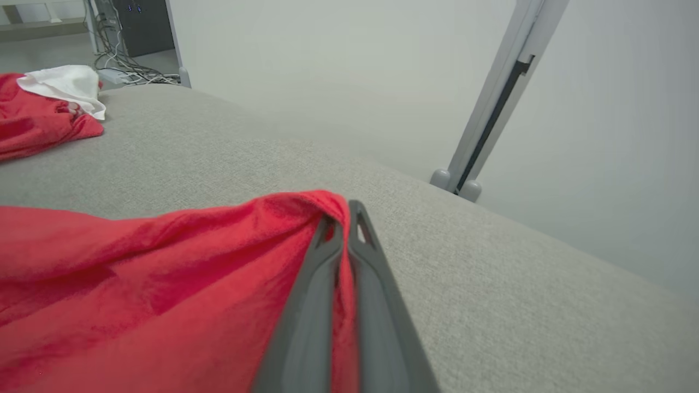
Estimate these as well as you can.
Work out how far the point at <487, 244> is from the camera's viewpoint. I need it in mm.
Approximately 266 mm.
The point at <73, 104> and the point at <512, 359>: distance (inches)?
I'd say 21.1 in.
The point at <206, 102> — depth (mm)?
Estimated at 464 mm.
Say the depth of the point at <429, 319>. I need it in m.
I'd estimate 0.190 m.
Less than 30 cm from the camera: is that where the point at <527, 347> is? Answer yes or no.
yes
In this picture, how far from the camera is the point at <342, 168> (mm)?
Close to 337 mm.
